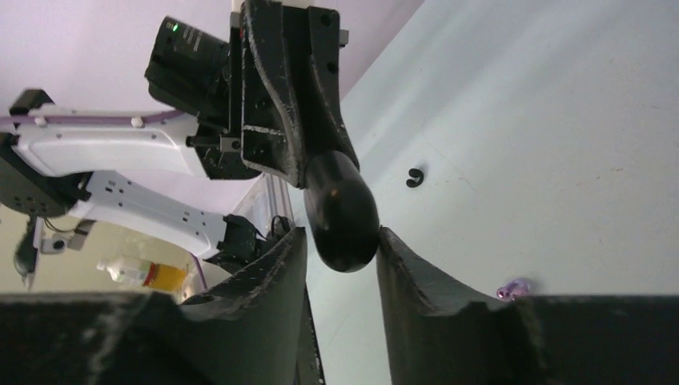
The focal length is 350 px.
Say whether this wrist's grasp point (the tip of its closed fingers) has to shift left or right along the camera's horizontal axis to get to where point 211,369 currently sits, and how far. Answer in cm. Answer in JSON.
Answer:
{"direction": "left", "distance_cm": 1.9}

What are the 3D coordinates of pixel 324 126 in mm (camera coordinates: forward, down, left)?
(182, -36, 9)

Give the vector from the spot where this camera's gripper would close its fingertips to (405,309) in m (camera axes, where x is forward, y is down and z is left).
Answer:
(-0.068, 0.010, -0.016)

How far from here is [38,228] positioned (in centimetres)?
69.0

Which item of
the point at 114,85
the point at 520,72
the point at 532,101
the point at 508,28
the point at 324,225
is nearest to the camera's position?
the point at 324,225

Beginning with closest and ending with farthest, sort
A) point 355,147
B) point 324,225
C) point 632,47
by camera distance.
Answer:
1. point 324,225
2. point 632,47
3. point 355,147

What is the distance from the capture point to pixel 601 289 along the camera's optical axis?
10.88 inches

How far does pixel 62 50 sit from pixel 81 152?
0.41 m

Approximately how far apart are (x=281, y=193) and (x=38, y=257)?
19.63 inches

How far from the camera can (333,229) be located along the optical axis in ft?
0.41

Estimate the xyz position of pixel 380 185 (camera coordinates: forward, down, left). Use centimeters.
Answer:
(53.0, -1.3, -5.9)

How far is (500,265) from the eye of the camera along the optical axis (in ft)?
1.14

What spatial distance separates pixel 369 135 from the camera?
605 millimetres

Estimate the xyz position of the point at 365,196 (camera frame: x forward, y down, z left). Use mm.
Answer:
(130, 1, -9)

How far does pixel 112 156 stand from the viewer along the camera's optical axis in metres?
0.35

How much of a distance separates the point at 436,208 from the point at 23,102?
468 millimetres

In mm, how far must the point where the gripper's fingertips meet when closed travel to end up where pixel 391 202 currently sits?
356

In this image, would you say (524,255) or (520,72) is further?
(520,72)

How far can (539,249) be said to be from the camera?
1.062 feet

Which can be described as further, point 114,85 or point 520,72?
point 114,85

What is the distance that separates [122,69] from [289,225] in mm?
435

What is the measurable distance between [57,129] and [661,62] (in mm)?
576

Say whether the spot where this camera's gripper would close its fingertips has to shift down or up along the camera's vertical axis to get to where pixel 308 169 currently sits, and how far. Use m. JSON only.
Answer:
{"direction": "up", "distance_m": 0.028}

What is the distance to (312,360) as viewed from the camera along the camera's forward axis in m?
0.50

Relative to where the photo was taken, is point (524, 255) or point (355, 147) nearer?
point (524, 255)

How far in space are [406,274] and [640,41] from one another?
39.2 cm

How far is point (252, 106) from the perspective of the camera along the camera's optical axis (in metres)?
0.21
